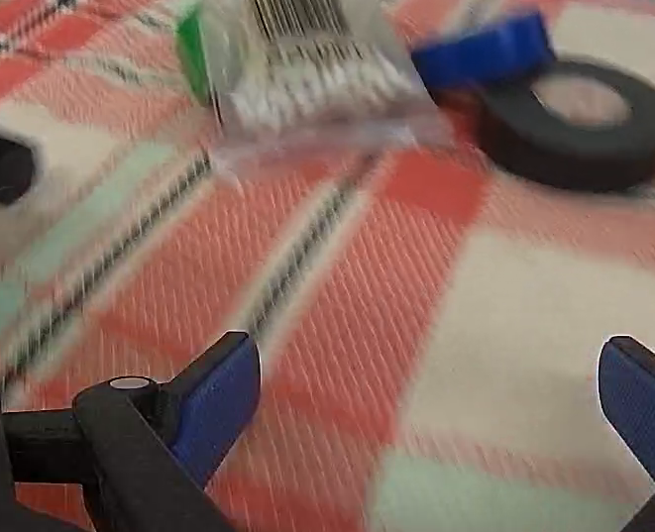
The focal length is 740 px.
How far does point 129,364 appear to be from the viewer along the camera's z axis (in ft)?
0.58

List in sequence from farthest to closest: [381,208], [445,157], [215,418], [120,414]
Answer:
[445,157], [381,208], [215,418], [120,414]

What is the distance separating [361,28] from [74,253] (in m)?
0.13

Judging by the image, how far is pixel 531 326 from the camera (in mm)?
190

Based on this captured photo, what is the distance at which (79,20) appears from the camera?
13.43 inches

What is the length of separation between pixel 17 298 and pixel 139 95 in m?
0.12

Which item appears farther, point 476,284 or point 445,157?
point 445,157

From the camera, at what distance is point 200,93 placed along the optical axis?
27.7 cm

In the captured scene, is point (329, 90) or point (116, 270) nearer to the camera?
point (116, 270)

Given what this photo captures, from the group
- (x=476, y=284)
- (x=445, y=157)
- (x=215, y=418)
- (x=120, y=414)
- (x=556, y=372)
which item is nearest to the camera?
(x=120, y=414)

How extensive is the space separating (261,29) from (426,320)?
121 mm

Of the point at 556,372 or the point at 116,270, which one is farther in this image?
the point at 116,270

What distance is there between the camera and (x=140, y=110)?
0.28m

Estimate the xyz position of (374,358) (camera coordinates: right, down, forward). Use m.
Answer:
(0.011, 0.023, 0.181)

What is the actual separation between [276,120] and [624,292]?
124 mm

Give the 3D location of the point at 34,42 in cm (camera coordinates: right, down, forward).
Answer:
(-14.5, -10.3, 32.5)

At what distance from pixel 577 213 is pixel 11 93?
0.23m

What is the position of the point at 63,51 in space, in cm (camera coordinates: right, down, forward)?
(-12.6, -9.6, 31.8)

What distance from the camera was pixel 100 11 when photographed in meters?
0.35

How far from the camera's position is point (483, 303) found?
0.20 meters

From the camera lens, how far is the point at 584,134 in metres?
0.24

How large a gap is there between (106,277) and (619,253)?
15.3 cm

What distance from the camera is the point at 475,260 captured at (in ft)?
0.69
